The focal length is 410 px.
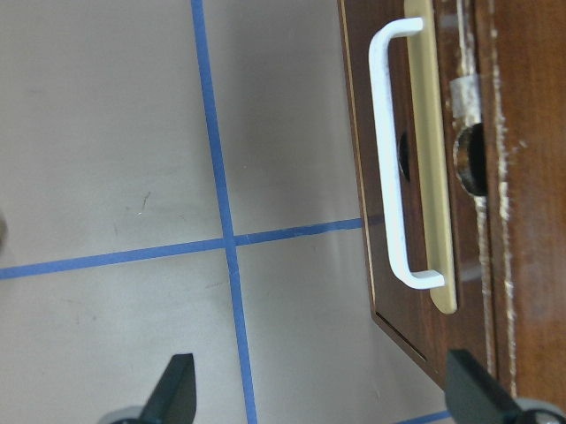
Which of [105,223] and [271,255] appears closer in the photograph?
[105,223]

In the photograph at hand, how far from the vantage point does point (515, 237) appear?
210 mm

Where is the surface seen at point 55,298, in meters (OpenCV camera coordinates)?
(-0.210, 0.077, 0.374)

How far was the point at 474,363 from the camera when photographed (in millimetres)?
131

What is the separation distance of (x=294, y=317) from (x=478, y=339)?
208 millimetres

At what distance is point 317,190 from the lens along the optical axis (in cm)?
40.8

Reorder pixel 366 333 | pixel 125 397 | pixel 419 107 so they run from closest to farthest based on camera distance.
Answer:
pixel 419 107 < pixel 125 397 < pixel 366 333

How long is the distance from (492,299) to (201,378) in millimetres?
295

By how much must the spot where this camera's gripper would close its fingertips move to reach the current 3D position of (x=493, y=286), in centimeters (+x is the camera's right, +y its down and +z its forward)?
(10.1, -1.8, 6.3)

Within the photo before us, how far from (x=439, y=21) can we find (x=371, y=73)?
4.5 centimetres

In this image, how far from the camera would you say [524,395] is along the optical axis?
8.91 inches

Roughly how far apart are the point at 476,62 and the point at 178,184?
0.876 ft

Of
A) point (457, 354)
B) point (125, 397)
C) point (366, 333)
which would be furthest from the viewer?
point (366, 333)

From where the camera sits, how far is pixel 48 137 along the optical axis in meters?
0.35

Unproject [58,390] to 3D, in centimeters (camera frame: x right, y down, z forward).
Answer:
(-21.4, 16.8, 38.6)

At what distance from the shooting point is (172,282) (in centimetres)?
39.3

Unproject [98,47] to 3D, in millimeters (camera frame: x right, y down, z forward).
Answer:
(-161, -144, 353)

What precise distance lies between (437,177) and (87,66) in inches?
11.88

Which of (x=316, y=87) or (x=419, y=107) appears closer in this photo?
(x=419, y=107)

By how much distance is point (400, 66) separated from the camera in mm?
271

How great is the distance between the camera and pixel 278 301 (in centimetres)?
41.6

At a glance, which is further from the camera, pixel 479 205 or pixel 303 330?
pixel 303 330

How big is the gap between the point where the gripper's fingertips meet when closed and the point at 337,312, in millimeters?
276

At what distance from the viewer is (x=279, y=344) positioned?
42.2 centimetres

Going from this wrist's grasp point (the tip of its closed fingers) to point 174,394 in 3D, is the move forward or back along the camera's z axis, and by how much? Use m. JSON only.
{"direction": "back", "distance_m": 0.041}

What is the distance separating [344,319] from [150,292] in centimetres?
19.8

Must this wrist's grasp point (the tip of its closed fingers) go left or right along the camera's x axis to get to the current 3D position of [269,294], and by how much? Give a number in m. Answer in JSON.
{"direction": "left", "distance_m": 0.029}
